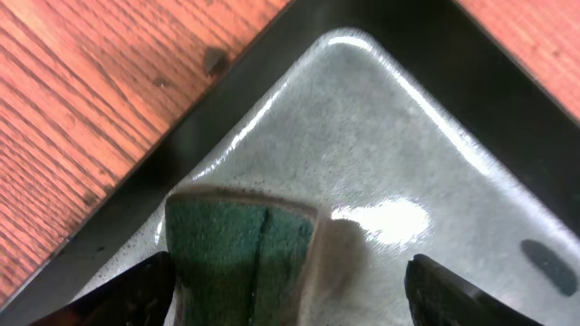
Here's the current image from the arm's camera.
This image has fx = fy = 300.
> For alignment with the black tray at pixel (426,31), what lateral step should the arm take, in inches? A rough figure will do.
Around 2in to the right.
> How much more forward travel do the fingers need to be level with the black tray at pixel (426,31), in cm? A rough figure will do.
4cm ahead.
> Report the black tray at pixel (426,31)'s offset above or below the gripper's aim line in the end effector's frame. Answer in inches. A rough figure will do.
The gripper should go 3in up.
